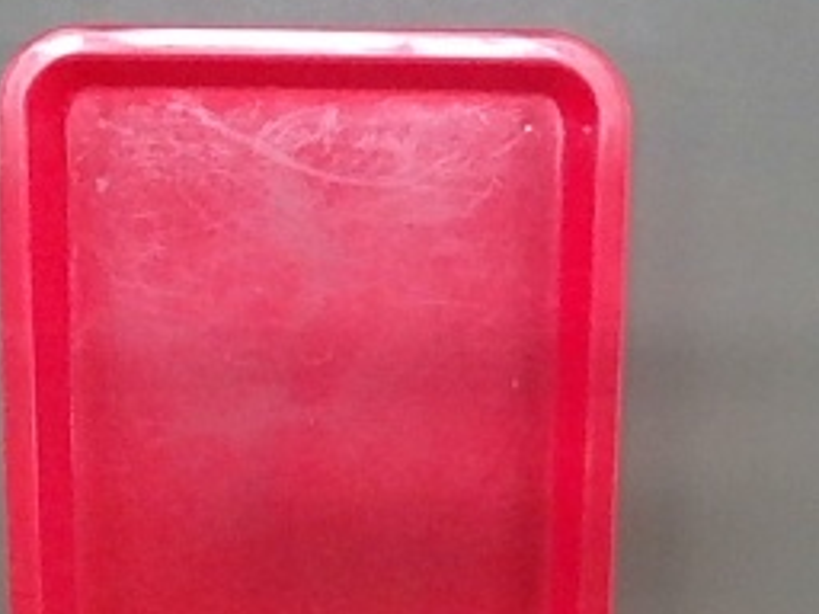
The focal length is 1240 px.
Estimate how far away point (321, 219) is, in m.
0.55
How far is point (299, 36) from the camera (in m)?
0.52
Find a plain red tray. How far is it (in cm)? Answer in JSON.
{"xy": [318, 263], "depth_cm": 55.1}
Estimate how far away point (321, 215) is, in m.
0.55
